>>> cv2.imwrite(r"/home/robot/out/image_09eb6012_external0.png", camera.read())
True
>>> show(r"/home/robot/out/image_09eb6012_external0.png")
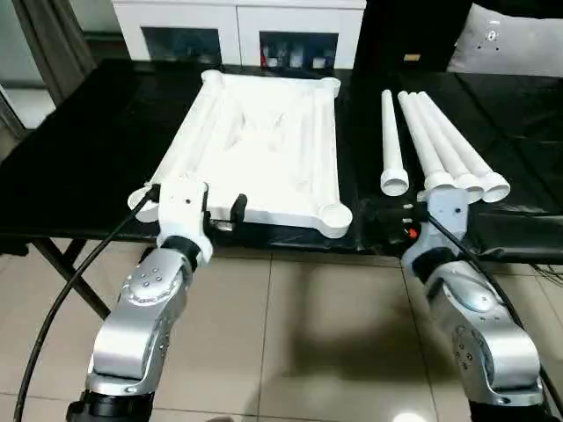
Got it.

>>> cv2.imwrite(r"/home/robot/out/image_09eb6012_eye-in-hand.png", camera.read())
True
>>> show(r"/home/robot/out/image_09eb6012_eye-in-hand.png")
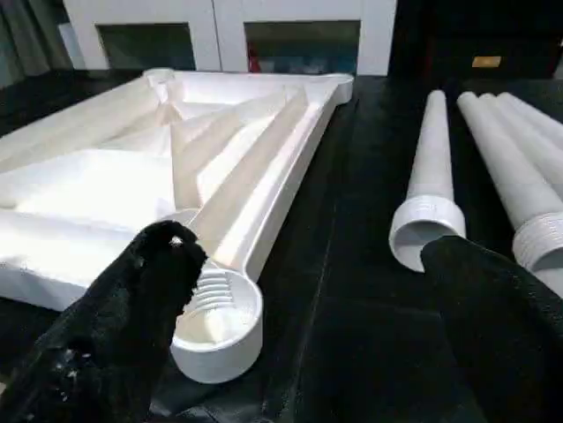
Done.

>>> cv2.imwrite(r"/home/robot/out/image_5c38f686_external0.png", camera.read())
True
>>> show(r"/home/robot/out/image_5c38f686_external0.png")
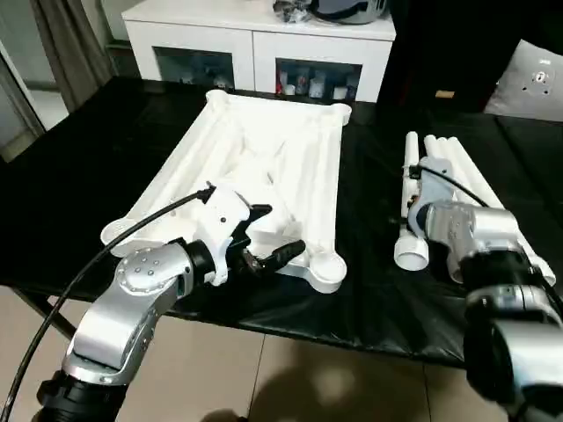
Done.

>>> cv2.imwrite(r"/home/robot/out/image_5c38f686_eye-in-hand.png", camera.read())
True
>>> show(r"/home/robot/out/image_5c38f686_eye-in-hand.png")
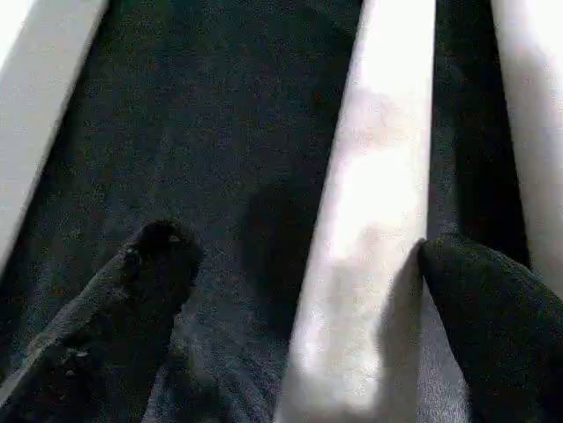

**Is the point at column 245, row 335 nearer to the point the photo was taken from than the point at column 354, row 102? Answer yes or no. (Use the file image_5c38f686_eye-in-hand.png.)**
no

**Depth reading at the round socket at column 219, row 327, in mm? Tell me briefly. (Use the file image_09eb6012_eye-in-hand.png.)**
Roughly 228 mm.

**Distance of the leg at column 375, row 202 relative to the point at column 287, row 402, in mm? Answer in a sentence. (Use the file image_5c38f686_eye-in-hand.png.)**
That's roughly 54 mm.

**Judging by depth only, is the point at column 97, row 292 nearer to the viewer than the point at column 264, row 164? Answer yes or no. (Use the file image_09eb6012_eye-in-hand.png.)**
yes

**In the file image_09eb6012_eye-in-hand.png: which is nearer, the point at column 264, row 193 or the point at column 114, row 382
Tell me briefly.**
Closer: the point at column 114, row 382

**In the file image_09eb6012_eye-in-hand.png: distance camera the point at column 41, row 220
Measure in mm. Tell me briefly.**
264 mm or so.

